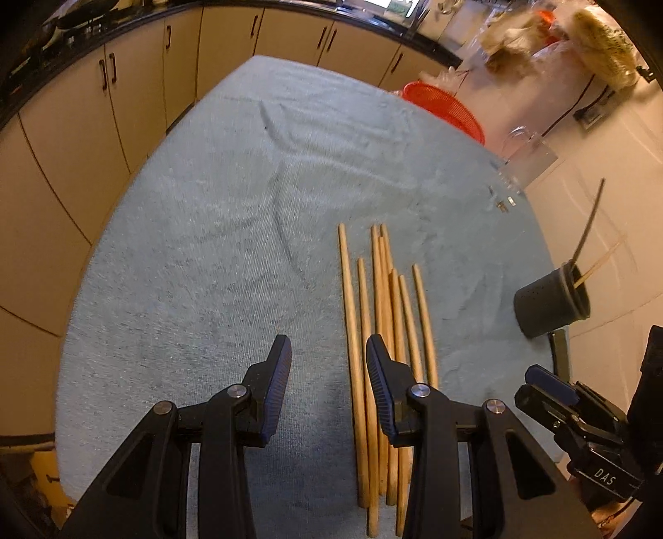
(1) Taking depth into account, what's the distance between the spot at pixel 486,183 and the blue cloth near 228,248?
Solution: 0.463 m
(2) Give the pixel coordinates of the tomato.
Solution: I can't see the tomato here.
